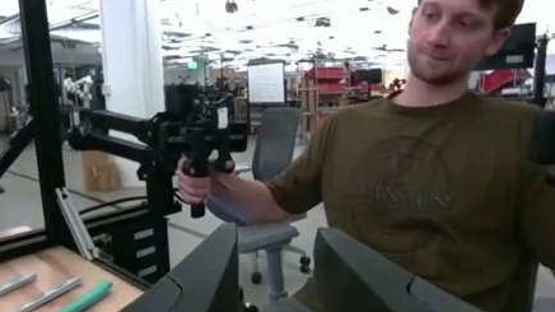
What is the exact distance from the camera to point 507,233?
2.120 ft

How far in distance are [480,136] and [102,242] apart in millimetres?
702

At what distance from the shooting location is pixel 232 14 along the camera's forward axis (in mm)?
5256

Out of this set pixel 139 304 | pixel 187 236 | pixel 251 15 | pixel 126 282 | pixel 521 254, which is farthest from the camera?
pixel 251 15

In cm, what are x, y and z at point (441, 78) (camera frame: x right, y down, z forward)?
(26.1, -12.5, 69.3)

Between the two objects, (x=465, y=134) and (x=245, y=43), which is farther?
(x=245, y=43)

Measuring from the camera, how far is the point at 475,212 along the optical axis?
642mm

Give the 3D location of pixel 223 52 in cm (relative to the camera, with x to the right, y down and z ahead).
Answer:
(-71.4, -133.4, 534.4)

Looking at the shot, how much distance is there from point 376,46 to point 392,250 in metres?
5.053

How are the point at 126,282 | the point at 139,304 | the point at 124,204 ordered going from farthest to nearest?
the point at 124,204 → the point at 126,282 → the point at 139,304

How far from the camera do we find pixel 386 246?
70.3cm

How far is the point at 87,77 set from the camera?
4657mm

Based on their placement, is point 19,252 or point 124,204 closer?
point 19,252

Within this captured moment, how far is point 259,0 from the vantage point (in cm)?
523.2

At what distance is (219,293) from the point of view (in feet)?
0.231

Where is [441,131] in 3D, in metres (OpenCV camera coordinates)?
(0.259, -0.038, 0.687)

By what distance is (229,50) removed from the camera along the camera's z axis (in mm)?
5347

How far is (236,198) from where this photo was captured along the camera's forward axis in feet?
2.578

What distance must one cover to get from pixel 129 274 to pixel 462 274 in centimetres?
51.1

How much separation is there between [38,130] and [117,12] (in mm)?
3688

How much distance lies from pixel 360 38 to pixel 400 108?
16.177ft

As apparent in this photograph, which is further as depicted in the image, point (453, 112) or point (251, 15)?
point (251, 15)

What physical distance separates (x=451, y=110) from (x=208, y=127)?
398 millimetres
